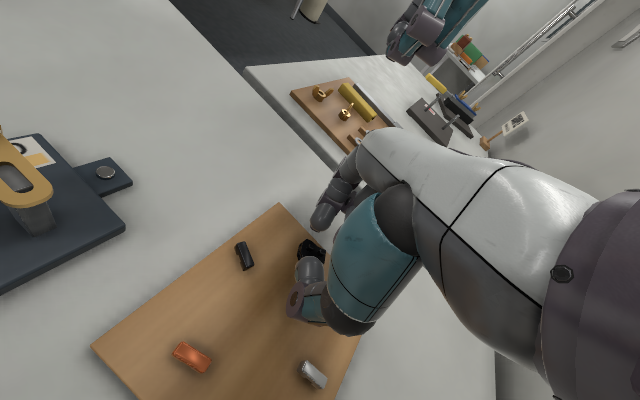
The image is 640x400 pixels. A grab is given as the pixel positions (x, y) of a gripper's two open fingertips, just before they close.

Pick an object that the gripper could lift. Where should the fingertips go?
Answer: [[222, 264], [260, 251]]

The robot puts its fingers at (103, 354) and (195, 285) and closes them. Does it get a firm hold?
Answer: No

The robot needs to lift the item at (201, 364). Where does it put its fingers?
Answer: [[168, 390], [208, 331]]

